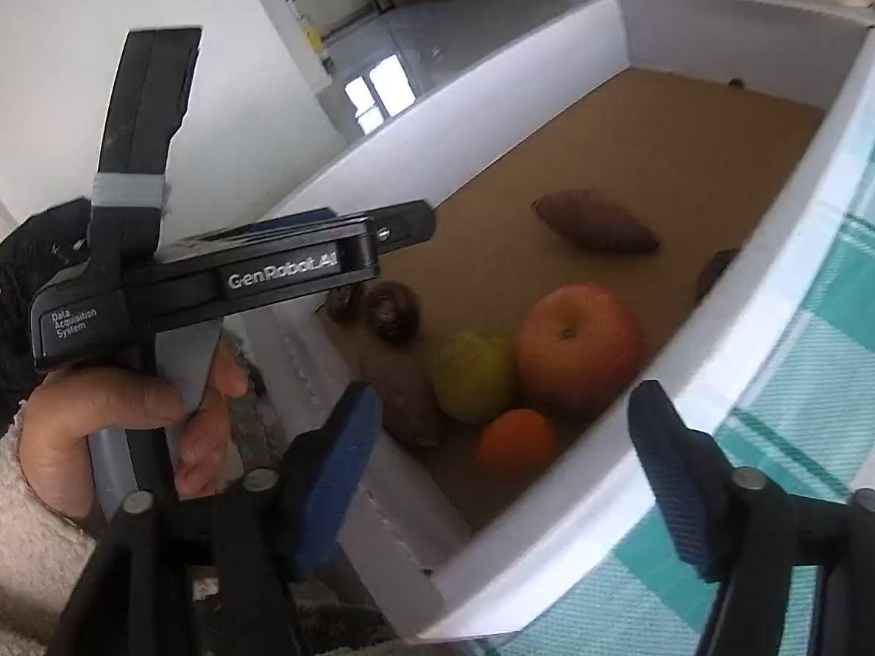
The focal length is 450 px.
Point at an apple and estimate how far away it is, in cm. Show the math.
Position in the image: (582, 344)
Endpoints: (529, 398), (625, 302)
Size in pixels = sqrt((625 - 529)**2 + (398 - 302)**2) = 136 px
Real size ~ 6.4 cm
Distance from the camera = focal length * real size / size in pixels = 450 * 6.4 / 136 = 21.2 cm
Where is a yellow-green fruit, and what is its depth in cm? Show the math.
Position in the image: (476, 364)
Endpoints: (473, 332), (473, 423)
Size in pixels = 423 - 332 = 91 px
Real size ~ 4.8 cm
Distance from the camera = focal length * real size / size in pixels = 450 * 4.8 / 91 = 23.7 cm
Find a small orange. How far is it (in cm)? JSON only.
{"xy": [516, 444], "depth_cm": 19.9}
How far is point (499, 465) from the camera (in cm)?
20.1
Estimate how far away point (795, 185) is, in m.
0.154
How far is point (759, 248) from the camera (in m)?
0.142
